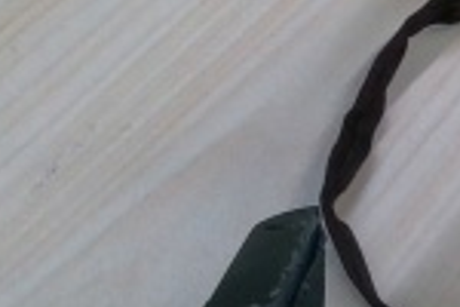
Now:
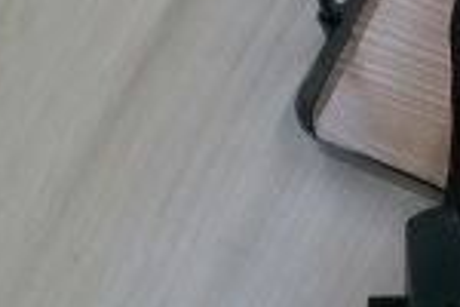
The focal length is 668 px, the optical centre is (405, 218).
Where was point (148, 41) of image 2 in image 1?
out of view
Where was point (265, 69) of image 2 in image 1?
out of view
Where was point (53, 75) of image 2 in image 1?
out of view
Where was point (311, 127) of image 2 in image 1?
out of view
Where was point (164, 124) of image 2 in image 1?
out of view
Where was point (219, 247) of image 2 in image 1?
out of view
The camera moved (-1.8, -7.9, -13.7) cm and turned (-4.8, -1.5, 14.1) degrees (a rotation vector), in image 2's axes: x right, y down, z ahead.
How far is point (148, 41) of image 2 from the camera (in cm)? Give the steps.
Same point in image 1: out of view, so can't triangulate
Depth by eye: about 33.6 cm
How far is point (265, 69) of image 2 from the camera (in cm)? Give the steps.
Same point in image 1: out of view, so can't triangulate
Depth by eye: about 32.8 cm
